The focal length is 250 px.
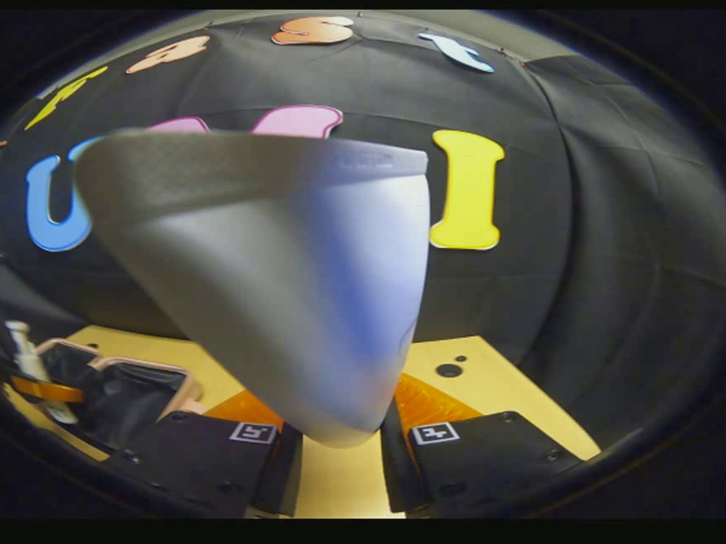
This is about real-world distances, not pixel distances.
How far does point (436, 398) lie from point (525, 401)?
414 millimetres

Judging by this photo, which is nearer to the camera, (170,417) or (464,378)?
(170,417)

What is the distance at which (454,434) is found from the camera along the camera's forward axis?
0.06 metres

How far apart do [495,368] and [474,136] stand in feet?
1.77

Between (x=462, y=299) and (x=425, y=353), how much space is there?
16.2 centimetres

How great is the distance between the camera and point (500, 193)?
0.45 meters

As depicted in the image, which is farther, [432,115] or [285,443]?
[432,115]

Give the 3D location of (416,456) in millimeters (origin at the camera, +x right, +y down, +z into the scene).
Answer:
(19, 65, 56)

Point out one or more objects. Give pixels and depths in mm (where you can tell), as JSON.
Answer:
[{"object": "white squeeze tube", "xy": [287, 281]}, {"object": "table", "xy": [470, 389], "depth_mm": 380}, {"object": "open suitcase", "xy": [129, 393]}]

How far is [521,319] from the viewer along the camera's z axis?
2.101ft

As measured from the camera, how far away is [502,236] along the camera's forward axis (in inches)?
19.45

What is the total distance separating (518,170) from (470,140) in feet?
0.51

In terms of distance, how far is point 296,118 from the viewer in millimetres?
320

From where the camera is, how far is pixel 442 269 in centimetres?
48.7

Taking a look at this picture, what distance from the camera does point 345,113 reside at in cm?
33.0

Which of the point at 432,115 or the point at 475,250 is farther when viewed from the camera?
the point at 475,250

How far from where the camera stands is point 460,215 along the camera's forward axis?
446 millimetres

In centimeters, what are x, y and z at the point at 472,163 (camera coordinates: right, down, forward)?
(21.9, -24.1, 40.7)
